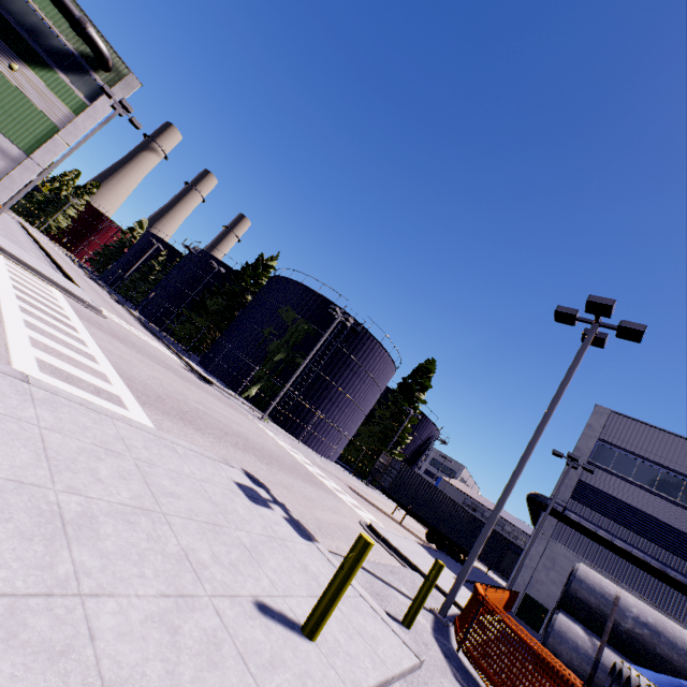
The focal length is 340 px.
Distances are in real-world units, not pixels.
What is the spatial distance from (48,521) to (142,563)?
85cm

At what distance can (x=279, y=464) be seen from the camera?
1435cm

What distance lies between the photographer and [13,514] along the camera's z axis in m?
2.66

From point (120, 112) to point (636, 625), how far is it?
3273cm

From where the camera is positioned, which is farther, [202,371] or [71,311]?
[202,371]

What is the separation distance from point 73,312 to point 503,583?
53.5 meters

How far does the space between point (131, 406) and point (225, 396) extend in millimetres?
16855

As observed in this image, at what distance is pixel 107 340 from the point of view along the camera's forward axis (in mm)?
13562

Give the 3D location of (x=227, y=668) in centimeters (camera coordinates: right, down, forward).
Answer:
(-92, 255, 270)

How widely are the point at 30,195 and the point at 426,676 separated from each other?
342ft

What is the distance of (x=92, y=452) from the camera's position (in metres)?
4.32

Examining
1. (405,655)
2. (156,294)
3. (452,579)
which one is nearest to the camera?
(405,655)

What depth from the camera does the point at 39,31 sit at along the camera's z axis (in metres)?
22.9

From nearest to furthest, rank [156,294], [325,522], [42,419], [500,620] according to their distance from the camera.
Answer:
[42,419] → [500,620] → [325,522] → [156,294]

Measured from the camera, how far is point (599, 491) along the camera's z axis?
22578 millimetres

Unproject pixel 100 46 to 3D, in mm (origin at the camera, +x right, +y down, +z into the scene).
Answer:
(-16899, -20629, 23875)

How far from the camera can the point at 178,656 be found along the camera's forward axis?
8.21 feet

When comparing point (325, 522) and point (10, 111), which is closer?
point (325, 522)

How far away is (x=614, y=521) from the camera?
2147 cm

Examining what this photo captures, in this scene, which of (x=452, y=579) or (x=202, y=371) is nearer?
(x=452, y=579)

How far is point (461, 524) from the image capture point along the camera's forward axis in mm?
25953

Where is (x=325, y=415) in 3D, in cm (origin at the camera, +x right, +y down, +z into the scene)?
(-167, 683, 3238)

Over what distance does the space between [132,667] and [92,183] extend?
340ft
